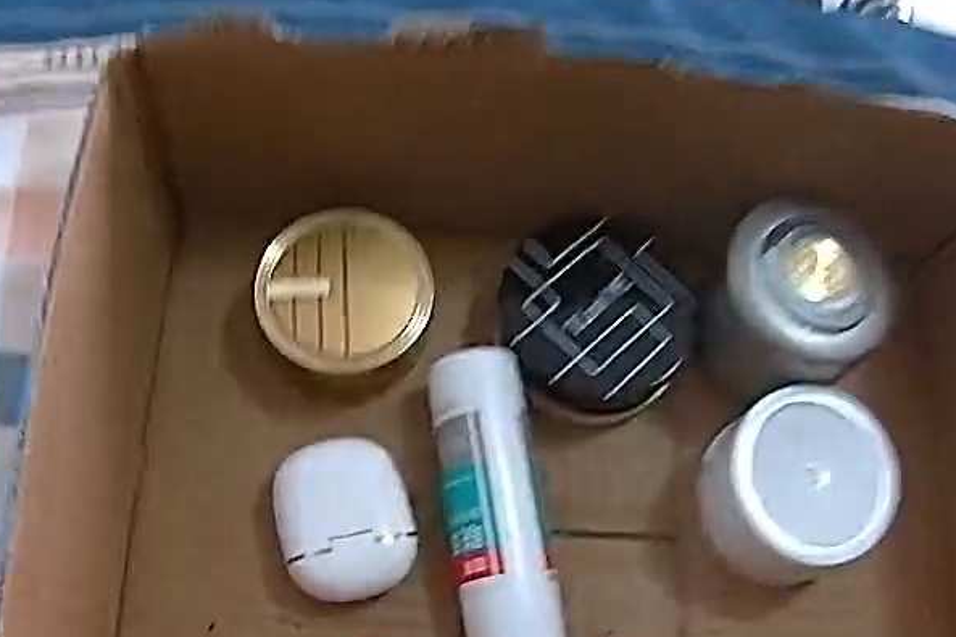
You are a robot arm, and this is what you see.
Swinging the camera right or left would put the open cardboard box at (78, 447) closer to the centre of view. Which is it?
left

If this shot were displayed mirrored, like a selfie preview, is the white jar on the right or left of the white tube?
left

